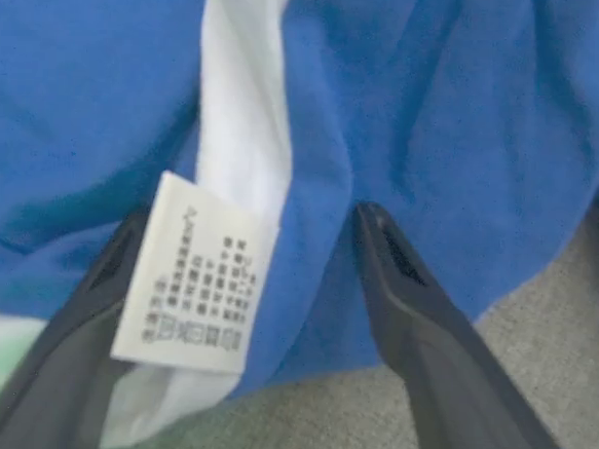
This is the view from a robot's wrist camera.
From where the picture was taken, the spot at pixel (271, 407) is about 10 cm away.
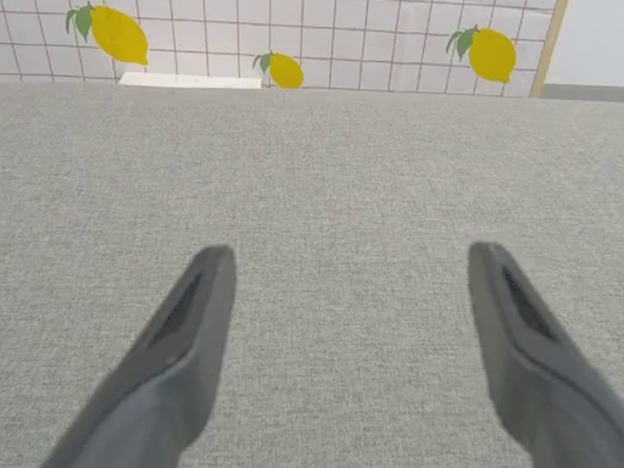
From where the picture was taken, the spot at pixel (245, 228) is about 30 cm away.
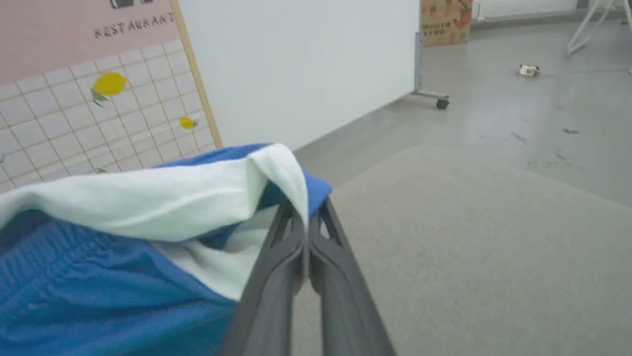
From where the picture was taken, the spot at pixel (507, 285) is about 38 cm away.
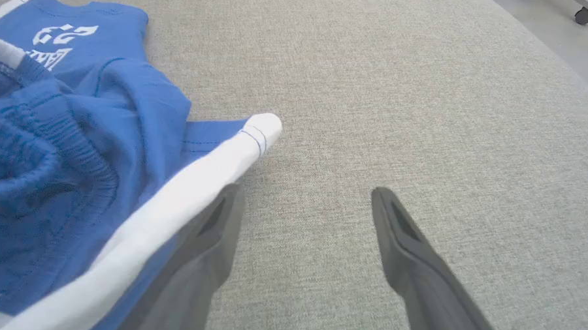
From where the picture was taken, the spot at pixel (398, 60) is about 24 cm away.
